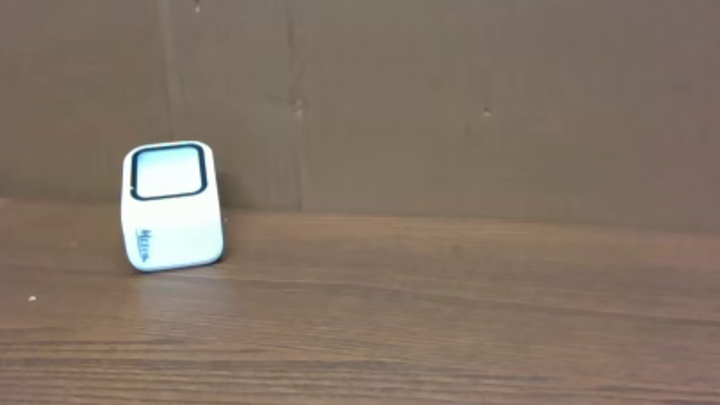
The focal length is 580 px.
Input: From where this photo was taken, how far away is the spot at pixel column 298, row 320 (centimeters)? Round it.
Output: About 45 cm.
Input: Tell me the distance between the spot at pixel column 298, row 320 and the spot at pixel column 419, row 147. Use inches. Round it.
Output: About 10 in.
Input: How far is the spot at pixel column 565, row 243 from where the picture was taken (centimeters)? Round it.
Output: About 58 cm.
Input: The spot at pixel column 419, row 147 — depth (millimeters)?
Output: About 611 mm.
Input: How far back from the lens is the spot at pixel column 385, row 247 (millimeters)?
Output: About 571 mm.
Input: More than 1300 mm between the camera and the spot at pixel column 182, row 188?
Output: No.
